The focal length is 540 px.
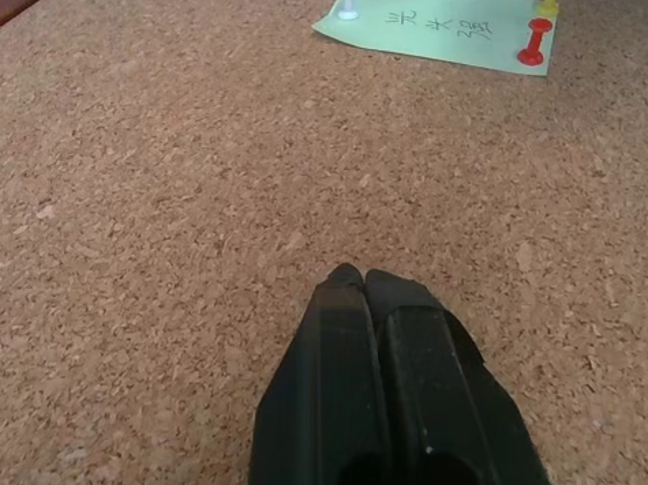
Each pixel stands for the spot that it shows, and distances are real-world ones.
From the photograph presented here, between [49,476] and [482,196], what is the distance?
0.105 meters

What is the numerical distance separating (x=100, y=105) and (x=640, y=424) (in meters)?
0.155

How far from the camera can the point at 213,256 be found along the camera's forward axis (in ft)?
0.382

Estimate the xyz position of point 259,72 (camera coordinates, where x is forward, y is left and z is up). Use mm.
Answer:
(166, 20, 53)

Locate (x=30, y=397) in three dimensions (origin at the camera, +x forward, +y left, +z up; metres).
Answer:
(0.096, 0.054, -0.028)

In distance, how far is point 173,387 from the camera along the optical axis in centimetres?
9.6

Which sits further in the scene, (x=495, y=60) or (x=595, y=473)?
(x=495, y=60)

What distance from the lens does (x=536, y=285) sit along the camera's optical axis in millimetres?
109

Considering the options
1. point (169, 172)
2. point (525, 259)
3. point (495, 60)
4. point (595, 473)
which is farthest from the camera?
point (495, 60)

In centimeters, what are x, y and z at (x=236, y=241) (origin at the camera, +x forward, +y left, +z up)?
(11.9, 2.0, 0.0)

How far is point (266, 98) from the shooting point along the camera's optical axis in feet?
0.513

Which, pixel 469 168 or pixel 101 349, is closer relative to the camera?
pixel 101 349

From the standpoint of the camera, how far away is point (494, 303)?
0.107m

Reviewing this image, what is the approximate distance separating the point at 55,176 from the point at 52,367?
0.058 meters

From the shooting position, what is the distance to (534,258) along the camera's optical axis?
11.4 cm

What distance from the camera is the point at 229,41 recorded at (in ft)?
0.592

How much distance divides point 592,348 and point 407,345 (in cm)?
5.0

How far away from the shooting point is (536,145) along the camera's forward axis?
0.139 m

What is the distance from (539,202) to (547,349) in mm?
40

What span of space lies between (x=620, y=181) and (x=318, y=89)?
0.085 metres

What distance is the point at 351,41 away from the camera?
176mm

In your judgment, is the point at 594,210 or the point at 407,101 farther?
the point at 407,101

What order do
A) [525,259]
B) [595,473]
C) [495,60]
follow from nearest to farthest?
1. [595,473]
2. [525,259]
3. [495,60]
